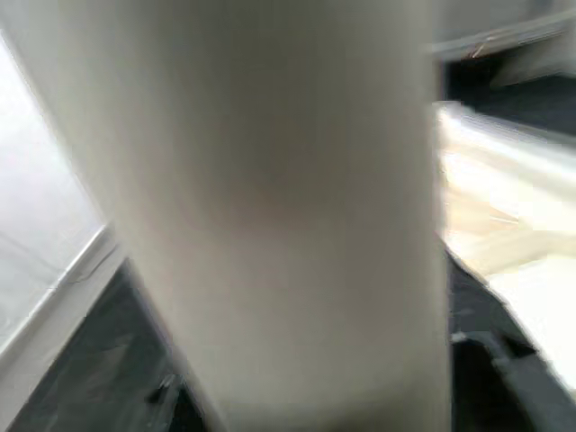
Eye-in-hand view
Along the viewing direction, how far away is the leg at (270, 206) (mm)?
60mm.
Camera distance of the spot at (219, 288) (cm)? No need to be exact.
6cm.
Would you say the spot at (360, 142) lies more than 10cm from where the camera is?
Nope.
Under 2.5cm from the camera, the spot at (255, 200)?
Nope.
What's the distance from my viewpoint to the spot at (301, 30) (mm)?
56mm.
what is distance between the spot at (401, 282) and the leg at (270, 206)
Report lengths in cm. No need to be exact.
3cm.
